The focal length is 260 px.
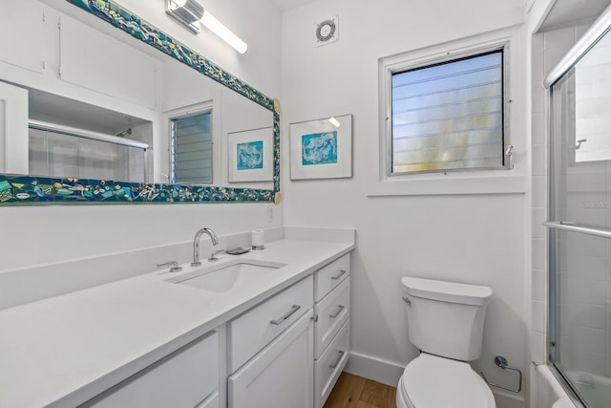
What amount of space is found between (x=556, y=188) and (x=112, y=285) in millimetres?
1990

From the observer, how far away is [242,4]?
5.64ft

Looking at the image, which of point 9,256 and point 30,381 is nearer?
point 30,381

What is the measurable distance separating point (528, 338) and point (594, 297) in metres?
0.37

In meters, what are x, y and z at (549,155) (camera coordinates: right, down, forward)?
(1.20, -0.24, 1.28)

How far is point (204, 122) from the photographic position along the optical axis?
1.41 metres

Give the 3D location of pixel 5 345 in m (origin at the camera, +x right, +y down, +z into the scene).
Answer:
(-0.63, 0.30, 0.55)

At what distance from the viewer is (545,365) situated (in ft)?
4.19

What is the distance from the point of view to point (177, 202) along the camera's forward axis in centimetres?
126

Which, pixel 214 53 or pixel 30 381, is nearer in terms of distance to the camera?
pixel 30 381

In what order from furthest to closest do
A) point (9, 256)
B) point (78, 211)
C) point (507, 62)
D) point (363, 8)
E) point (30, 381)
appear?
point (363, 8)
point (507, 62)
point (78, 211)
point (9, 256)
point (30, 381)

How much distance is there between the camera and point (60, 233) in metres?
0.87

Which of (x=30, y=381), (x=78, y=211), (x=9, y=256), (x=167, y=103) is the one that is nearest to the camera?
(x=30, y=381)

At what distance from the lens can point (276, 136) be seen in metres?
2.02

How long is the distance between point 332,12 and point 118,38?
4.85 ft

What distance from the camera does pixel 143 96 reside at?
3.69 feet

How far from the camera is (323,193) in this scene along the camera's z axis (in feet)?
6.35

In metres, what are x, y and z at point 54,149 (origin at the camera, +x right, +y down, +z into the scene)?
(-0.83, -0.18, 0.86)

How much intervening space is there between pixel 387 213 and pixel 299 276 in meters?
0.90

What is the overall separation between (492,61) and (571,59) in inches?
19.9

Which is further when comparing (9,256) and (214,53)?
(214,53)

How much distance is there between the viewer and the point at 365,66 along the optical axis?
1787 mm

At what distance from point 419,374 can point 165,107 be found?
1.71 meters
